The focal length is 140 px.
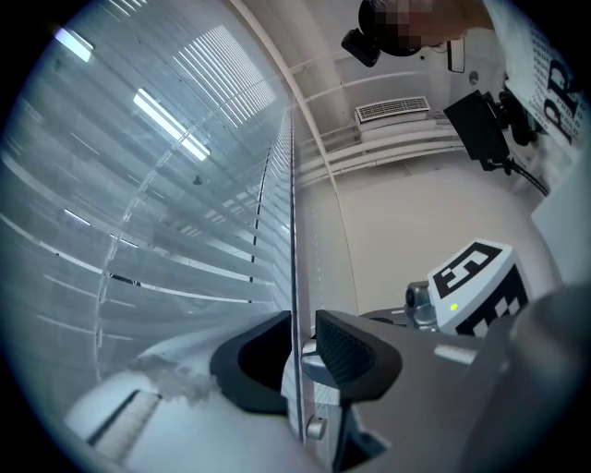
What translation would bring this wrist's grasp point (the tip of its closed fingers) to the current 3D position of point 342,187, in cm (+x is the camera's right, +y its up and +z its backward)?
(64.9, 79.7, -184.4)

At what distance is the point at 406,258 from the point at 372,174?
4.219ft

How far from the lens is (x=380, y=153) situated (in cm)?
146.2

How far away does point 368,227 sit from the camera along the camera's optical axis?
1.599 m

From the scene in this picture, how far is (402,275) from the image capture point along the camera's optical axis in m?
1.261

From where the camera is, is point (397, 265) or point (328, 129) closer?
point (397, 265)

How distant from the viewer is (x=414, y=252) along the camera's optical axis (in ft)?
4.195

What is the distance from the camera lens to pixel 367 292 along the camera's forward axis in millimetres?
1362

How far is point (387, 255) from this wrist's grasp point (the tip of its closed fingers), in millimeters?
1638

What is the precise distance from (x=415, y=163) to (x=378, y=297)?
197.1 cm

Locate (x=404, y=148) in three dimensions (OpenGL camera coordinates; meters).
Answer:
(1.392, 1.157, -1.366)

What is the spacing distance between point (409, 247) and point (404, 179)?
3.219 feet

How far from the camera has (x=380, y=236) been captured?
1.505m

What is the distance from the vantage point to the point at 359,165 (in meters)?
1.608

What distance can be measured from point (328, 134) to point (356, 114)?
1.691 feet

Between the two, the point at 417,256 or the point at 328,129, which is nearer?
the point at 417,256

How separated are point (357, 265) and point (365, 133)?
1.610 metres

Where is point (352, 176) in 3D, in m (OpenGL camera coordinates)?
(0.827, 0.916, -1.946)

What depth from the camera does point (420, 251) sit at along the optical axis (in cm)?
124.8

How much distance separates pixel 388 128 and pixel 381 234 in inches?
52.35

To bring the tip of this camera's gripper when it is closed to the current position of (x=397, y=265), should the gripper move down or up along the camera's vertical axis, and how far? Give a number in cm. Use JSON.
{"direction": "down", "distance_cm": 26.0}

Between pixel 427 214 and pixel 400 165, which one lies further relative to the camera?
pixel 400 165

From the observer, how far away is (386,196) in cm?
162.9

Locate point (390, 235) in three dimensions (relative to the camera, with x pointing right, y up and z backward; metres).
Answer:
(1.080, 0.022, -1.461)
